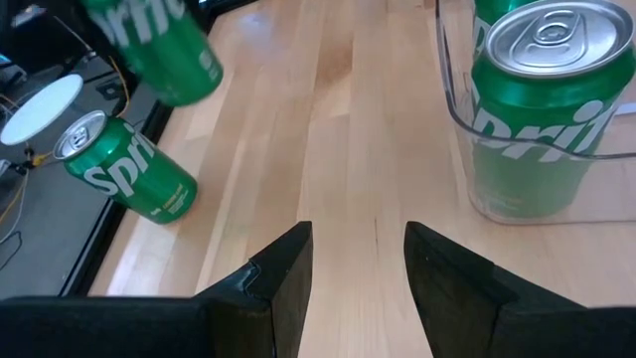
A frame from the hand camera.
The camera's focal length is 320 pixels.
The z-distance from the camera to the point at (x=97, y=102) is 109 in.
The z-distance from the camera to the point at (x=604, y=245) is 8 in.
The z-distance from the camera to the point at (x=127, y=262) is 14 in.
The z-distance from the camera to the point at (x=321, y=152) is 13 in.
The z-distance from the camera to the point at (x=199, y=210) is 14 in.
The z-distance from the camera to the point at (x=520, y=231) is 9 in.
